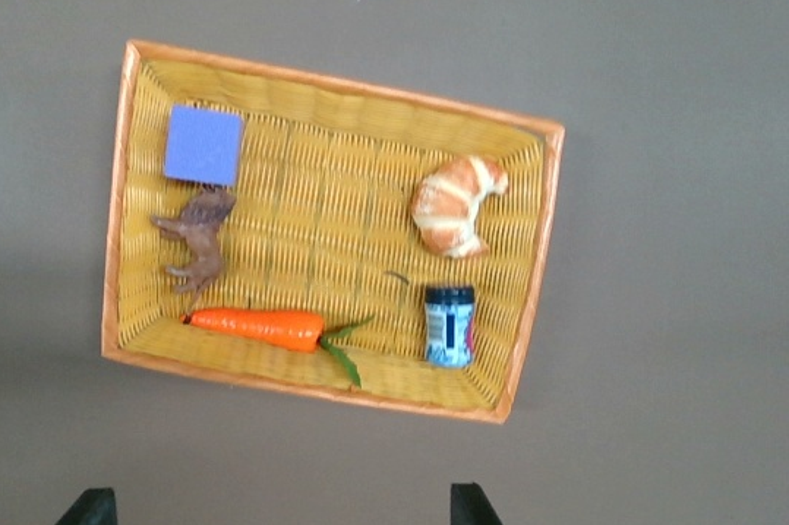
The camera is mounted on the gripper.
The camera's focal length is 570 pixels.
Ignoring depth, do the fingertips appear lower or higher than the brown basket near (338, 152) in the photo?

lower

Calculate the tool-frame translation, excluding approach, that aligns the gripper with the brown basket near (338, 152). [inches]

1.2 in to the right, 5.7 in up

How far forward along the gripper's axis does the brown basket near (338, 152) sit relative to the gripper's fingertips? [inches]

around 16.4 in

